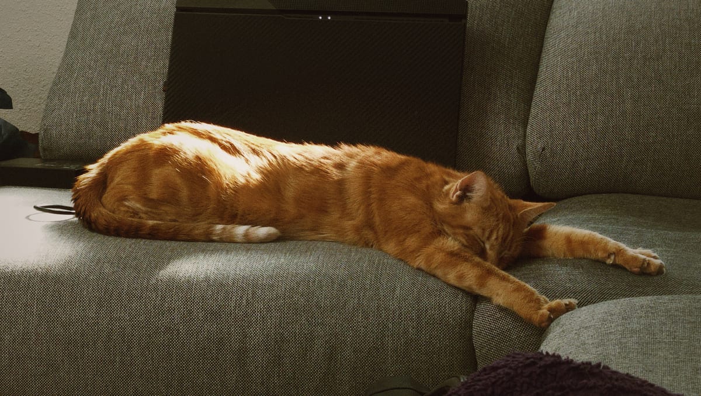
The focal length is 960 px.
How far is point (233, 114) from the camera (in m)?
1.209
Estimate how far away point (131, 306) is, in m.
0.897
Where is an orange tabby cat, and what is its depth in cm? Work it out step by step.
Position in the image: (333, 206)
Endpoints: (90, 168), (662, 265)
Apparent size = sqrt((662 - 90)^2 + (265 - 168)^2) = 580 px
Physical size ≈ 62.1 cm
Distance = focal length * physical size / apparent size = 960 * 62.1 / 580 = 102.8 cm
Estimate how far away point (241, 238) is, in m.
0.991
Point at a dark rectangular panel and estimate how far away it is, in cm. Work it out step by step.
Position in the image: (321, 79)
Endpoints: (169, 65), (458, 92)
Apparent size = sqrt((458 - 169)^2 + (92 - 65)^2) = 290 px
Physical size ≈ 36.1 cm
Distance = focal length * physical size / apparent size = 960 * 36.1 / 290 = 119.5 cm
